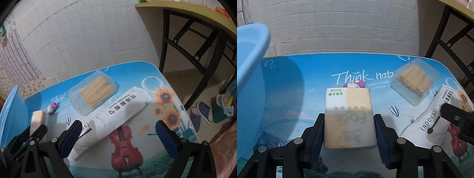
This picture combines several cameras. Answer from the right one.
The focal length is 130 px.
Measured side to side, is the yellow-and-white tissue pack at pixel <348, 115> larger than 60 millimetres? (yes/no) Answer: no
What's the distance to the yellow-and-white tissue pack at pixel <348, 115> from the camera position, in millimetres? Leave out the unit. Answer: 111
